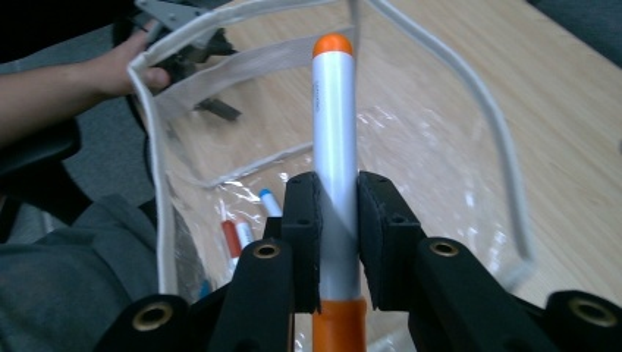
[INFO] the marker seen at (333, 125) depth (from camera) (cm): 12.9
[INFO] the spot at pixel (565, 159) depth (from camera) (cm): 38.6
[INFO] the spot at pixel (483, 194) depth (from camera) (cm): 37.5
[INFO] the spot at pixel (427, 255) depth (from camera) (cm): 7.1
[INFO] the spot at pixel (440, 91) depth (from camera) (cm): 43.9
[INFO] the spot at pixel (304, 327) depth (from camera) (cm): 32.5
